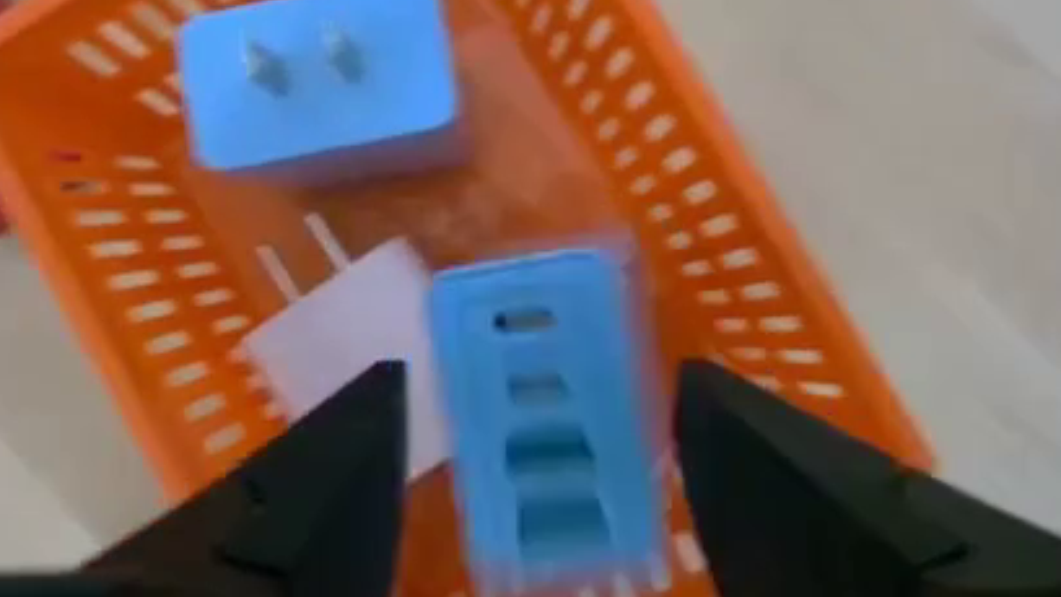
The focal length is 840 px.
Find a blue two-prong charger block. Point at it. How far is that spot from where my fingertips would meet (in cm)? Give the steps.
Where the fingertips would meet: at (554, 400), depth ≈ 10.9 cm
Blue two-prong charger block: at (315, 73), depth ≈ 14.0 cm
Forward = object depth - fingertip depth = 14.0 - 10.9 = 3.1 cm
Right of the fingertips ≈ -3.7 cm
Down from the fingertips ≈ -4.9 cm
Total distance = √(forward² + right² + down²) = √(3.1² + (-3.7)² + (-4.9)²) = 6.9 cm
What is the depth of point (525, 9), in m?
0.184
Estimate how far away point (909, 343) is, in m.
0.188
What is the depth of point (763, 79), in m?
0.192
